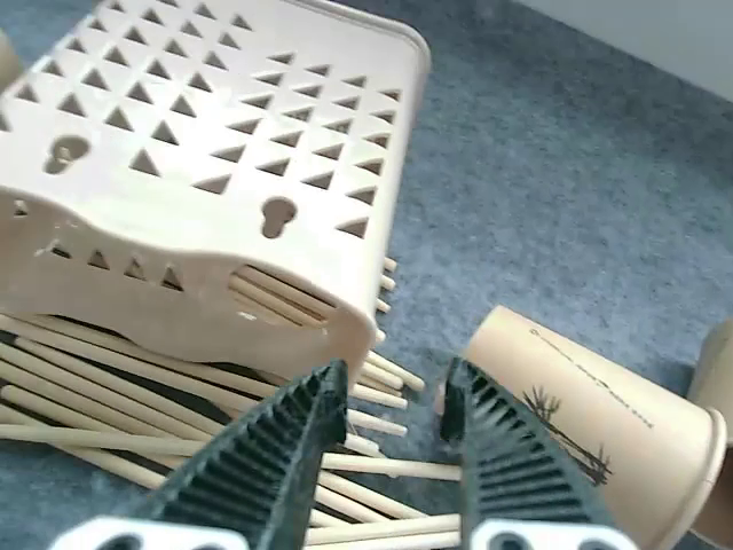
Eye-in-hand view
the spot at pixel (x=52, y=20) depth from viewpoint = 0.30 m
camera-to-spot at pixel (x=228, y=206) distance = 0.16 m
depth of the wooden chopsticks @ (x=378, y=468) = 0.21 m
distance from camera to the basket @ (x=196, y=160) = 0.17 m
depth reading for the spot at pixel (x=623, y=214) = 0.32 m
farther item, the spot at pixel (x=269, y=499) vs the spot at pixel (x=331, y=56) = The spot at pixel (x=331, y=56)
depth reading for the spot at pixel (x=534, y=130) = 0.34 m
